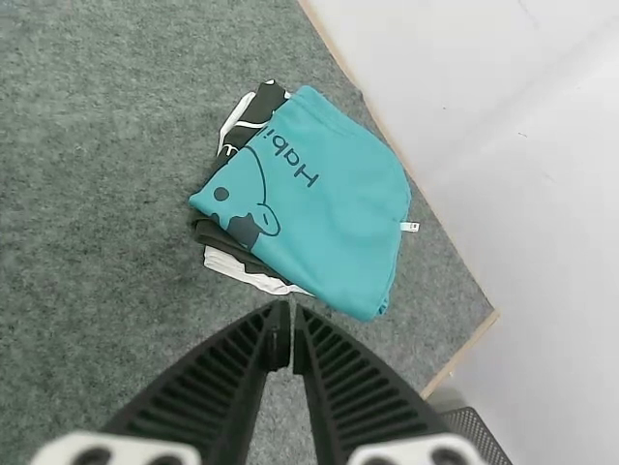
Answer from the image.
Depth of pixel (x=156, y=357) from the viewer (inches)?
10.5

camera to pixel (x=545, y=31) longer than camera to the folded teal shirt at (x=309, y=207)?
Yes.

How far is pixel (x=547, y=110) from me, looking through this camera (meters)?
0.420

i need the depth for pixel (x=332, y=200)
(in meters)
0.329

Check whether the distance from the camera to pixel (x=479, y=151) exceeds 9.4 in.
Yes.

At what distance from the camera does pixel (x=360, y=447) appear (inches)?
3.1

